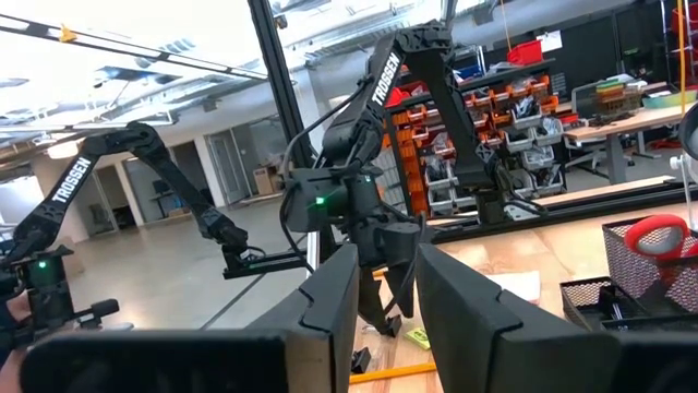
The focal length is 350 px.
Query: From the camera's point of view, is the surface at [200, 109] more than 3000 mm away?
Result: Yes.
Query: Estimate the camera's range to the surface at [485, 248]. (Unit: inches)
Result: Its depth is about 25.5 in.
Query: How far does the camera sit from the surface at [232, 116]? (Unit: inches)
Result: Looks like 193.8 in.
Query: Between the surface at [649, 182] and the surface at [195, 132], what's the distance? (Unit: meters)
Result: 5.102 m
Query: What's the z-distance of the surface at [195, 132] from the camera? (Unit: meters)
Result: About 4.900 m from the camera.
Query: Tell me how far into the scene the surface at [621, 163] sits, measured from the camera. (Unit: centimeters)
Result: That's 226.5 cm.
